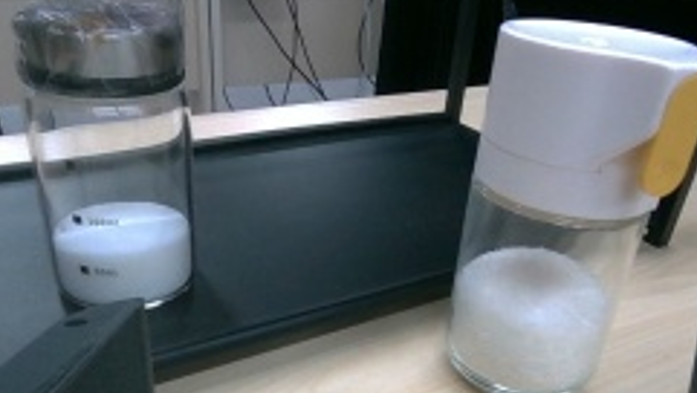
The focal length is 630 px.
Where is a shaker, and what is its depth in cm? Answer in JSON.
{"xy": [603, 88], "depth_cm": 16.7}
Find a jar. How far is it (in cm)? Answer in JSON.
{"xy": [99, 39], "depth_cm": 19.8}
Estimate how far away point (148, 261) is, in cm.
24.3
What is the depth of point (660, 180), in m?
0.172
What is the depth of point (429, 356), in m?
0.258
